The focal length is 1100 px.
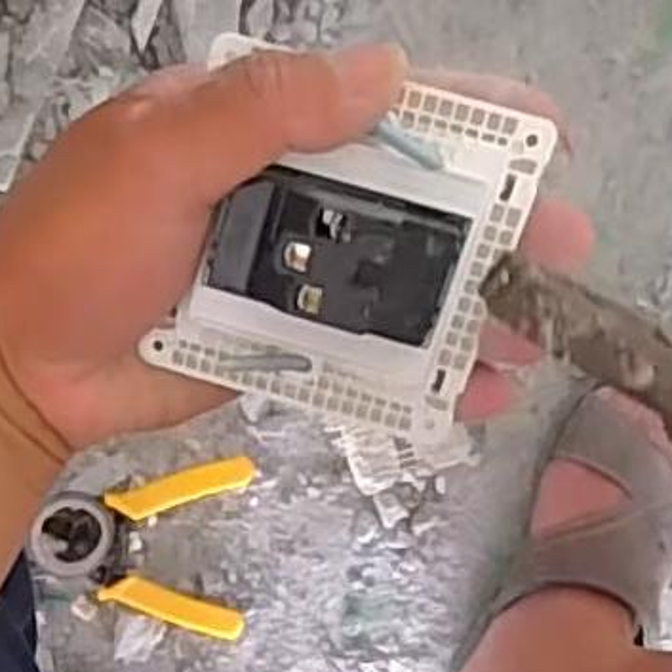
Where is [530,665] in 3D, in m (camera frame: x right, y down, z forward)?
(0.107, 0.185, 0.620)

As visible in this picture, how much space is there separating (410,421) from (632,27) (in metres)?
0.480

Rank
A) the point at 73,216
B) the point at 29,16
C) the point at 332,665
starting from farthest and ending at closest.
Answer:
the point at 332,665
the point at 29,16
the point at 73,216

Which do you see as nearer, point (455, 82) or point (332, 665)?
point (455, 82)

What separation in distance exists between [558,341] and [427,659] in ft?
1.767

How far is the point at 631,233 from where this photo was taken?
712 mm

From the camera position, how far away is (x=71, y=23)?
0.595 m

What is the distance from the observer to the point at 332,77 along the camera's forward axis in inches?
9.93

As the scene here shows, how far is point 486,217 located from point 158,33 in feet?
1.295

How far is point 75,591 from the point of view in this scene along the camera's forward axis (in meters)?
0.646

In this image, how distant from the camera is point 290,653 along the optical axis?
2.241 feet

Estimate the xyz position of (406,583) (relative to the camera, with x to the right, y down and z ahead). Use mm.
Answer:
(44, 157, 694)

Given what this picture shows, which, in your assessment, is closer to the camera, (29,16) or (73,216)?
(73,216)

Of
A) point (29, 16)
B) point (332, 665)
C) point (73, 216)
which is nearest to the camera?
point (73, 216)

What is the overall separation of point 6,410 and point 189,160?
0.078 m

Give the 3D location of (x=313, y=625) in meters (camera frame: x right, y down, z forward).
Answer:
(-0.014, 0.183, 0.685)

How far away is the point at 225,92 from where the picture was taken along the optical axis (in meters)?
0.248

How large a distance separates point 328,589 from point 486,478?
0.119 metres

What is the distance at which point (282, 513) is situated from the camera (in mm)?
675

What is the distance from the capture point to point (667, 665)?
544mm

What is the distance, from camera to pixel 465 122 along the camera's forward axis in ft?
0.883

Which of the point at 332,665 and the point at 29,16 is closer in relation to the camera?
the point at 29,16

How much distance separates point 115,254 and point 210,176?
2.7 centimetres
